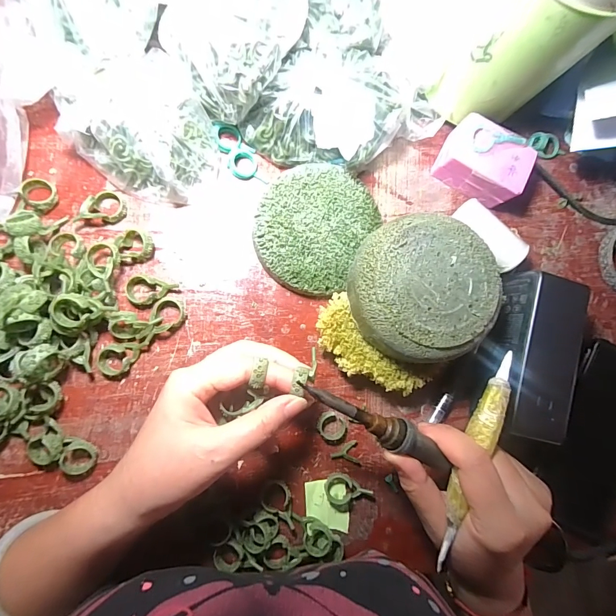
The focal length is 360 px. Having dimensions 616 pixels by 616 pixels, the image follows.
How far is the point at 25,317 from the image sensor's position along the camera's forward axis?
233 mm

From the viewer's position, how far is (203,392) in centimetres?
22.2

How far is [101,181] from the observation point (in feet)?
0.93

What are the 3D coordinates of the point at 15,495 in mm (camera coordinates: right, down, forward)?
(-213, 137, 259)

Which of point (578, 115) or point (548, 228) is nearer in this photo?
point (578, 115)

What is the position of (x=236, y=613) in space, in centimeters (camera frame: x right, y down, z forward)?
(-3.7, 15.7, 18.3)

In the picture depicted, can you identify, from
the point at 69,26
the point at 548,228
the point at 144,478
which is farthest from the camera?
the point at 548,228

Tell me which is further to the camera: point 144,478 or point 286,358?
point 286,358

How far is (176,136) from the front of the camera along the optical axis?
0.841 feet

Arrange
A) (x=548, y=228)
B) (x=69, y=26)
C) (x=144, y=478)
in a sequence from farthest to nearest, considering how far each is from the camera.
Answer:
(x=548, y=228)
(x=69, y=26)
(x=144, y=478)

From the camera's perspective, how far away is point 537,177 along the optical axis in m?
0.34

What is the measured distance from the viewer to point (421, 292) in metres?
0.24

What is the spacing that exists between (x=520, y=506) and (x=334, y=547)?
148mm

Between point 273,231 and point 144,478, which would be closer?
point 144,478

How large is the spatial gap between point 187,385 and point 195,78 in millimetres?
219

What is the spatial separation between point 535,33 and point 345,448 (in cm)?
32.0

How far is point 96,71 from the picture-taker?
0.26m

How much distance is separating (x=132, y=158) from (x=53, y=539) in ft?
0.82

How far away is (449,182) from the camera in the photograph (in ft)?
1.05

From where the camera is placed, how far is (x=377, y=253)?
0.799 feet

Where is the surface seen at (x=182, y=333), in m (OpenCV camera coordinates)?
(-0.101, 0.020, 0.284)

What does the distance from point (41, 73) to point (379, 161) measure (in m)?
0.26
